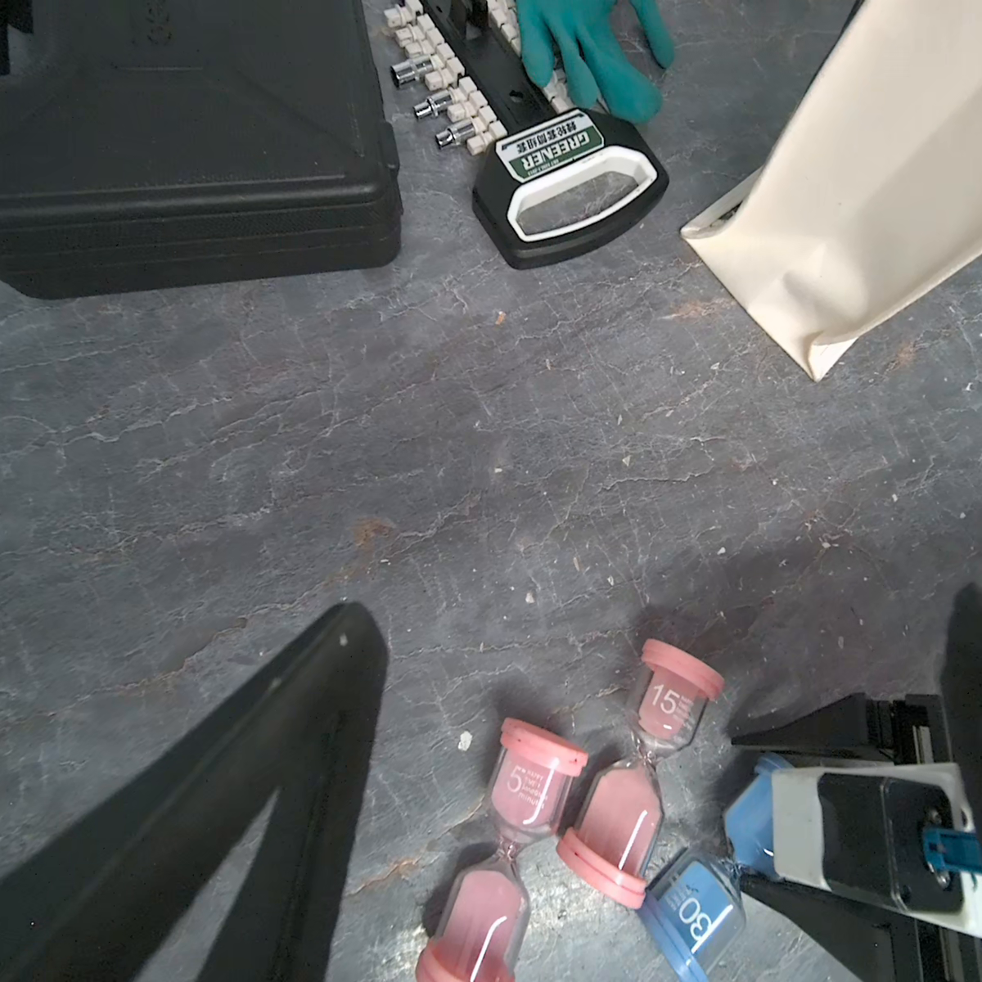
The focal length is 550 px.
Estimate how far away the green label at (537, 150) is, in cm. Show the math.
Physical size ≈ 6.5 cm
Endpoints: (505, 164), (595, 127)
Size in pixels = sqrt((595 - 505)^2 + (164 - 127)^2) = 97 px
Depth = focal length * physical size / size in pixels = 550 * 6.5 / 97 = 36.9 cm
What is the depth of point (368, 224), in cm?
30.3
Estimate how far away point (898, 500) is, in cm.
37.7
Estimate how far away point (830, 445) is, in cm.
37.7
